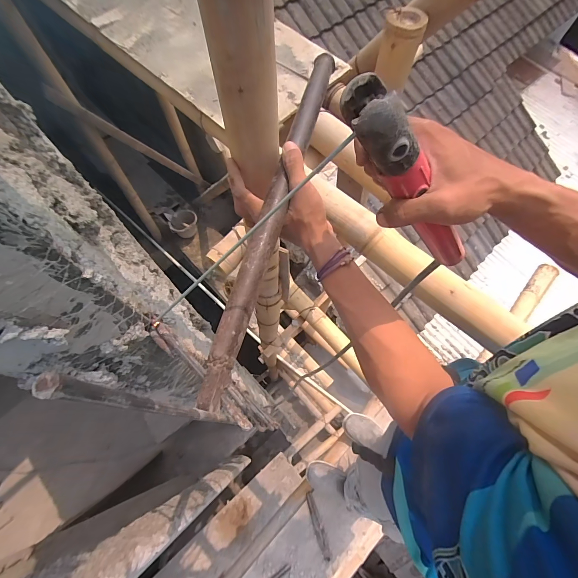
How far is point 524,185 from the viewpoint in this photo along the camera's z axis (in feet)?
0.800

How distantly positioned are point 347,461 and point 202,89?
1316 millimetres

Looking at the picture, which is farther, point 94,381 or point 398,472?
point 398,472

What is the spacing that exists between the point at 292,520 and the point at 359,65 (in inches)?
58.60

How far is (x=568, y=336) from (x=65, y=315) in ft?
1.206

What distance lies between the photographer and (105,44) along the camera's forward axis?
82.8 centimetres

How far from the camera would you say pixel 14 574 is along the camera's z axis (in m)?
0.662

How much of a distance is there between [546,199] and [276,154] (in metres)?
0.271

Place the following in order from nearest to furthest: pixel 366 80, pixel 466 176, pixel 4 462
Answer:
pixel 366 80 → pixel 466 176 → pixel 4 462

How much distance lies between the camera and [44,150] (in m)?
0.287

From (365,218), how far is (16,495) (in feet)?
8.990

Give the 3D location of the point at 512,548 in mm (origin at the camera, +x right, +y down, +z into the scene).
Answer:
(77, 89, 105)

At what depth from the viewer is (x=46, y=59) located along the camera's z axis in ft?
4.973

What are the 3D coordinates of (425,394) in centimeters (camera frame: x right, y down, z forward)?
(13.6, 10.5, 30.4)

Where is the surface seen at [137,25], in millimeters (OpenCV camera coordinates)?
(-402, -700, 811)

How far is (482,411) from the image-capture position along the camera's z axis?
18.9 centimetres

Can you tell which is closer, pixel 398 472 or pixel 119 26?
pixel 398 472

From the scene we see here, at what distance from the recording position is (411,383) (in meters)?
0.309

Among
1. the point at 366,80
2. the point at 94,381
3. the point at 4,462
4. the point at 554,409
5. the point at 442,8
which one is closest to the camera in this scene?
the point at 554,409

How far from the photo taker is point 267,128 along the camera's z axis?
33.4cm

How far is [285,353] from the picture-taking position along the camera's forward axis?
2489 mm

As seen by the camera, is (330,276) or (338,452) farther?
(338,452)

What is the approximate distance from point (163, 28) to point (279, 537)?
1.650 m
